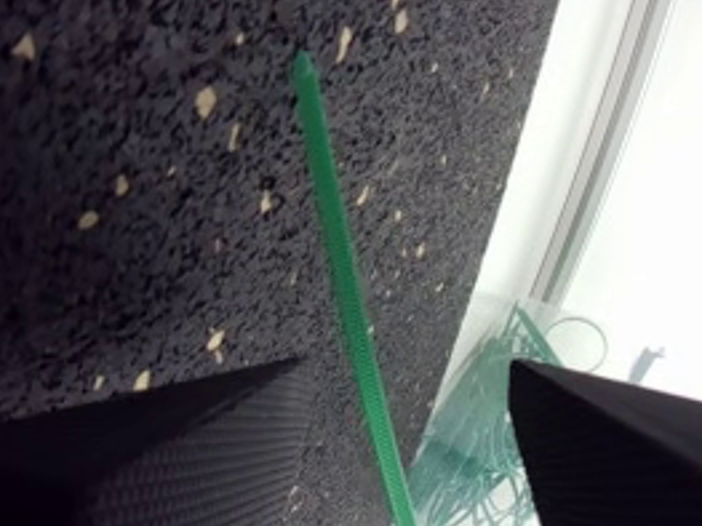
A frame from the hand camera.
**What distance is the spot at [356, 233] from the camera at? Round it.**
Approximately 17cm.

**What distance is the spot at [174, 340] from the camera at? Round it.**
Approximately 12cm.

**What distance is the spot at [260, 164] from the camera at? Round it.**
Approximately 12cm.

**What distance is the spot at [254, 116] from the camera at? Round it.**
Approximately 11cm.

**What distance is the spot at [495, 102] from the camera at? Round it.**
Approximately 23cm.

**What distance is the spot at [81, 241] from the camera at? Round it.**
Approximately 9cm.

